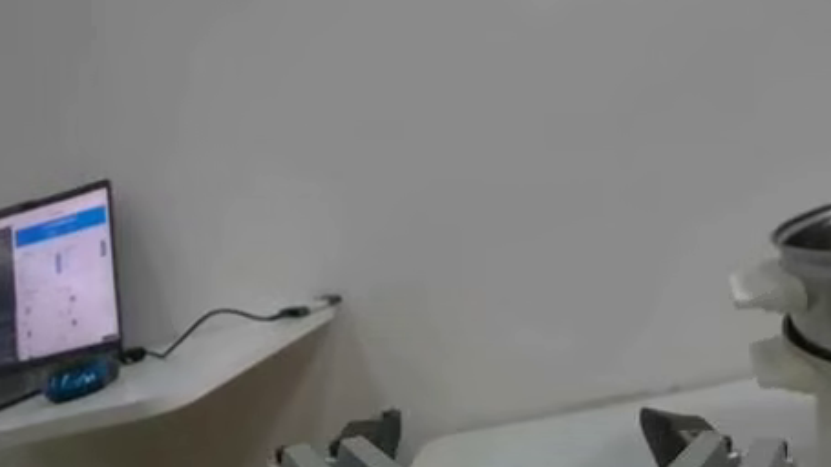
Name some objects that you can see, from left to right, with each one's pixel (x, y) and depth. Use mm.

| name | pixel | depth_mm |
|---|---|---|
| blue computer mouse | [90, 376] | 579 |
| black usb cable | [136, 354] | 723 |

